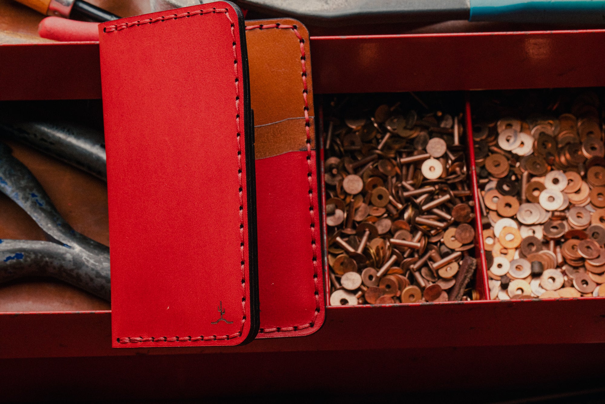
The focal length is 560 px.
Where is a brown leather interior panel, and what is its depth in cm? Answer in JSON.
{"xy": [278, 87], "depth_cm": 28.4}
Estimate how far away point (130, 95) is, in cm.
27.0
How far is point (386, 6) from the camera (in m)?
0.35
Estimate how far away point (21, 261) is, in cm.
33.3
